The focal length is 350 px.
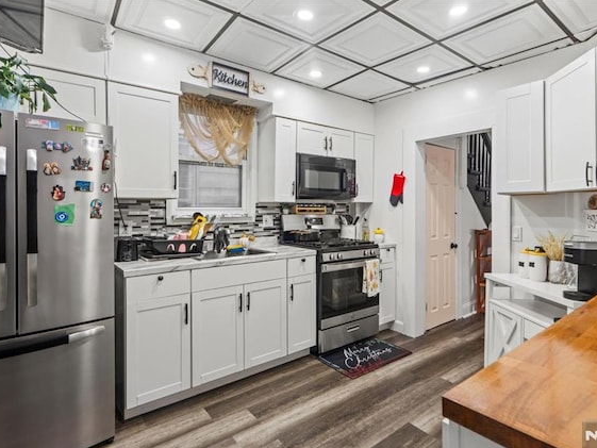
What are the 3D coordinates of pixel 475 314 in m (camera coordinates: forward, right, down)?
(4.55, 2.32, 1.18)

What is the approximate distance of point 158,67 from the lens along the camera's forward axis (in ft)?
8.93

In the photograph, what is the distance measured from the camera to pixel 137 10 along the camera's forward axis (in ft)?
7.55

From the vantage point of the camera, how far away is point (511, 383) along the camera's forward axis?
2.64 ft

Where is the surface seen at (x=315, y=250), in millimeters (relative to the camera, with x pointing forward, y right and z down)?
(3227, 159, 243)

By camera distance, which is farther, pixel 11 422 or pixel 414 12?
pixel 414 12

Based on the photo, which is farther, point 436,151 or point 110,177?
point 436,151

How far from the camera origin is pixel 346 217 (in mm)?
4136

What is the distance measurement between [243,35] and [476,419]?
8.92ft

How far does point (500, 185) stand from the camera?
9.17ft

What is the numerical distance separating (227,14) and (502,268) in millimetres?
2964

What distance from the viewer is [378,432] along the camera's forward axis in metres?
2.16

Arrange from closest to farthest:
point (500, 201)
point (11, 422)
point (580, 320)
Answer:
point (580, 320), point (11, 422), point (500, 201)

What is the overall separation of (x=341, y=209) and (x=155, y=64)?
241cm

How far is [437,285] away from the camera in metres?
4.10

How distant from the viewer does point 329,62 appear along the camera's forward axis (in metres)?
3.04

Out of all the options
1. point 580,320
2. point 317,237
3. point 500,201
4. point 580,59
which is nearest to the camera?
point 580,320

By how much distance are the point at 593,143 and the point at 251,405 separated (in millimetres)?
2781

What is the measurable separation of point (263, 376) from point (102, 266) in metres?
1.56

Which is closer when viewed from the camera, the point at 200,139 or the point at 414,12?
the point at 414,12

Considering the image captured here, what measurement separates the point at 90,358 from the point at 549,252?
307 centimetres

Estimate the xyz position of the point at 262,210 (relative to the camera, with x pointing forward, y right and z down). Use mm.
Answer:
(3645, -368, -142)

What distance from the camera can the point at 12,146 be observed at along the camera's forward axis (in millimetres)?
1785
